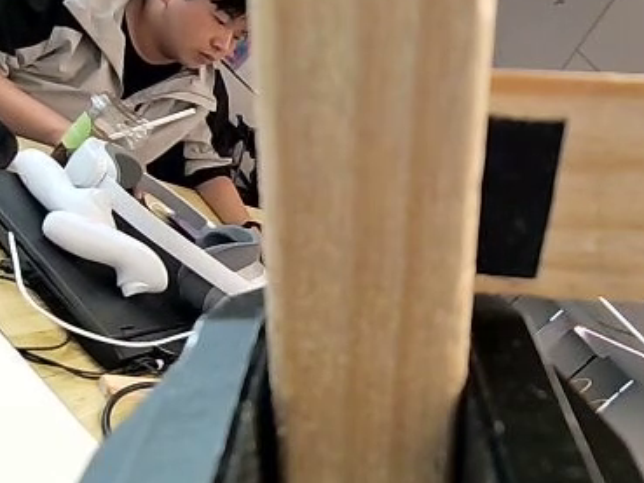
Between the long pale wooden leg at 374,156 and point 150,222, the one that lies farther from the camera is point 150,222.
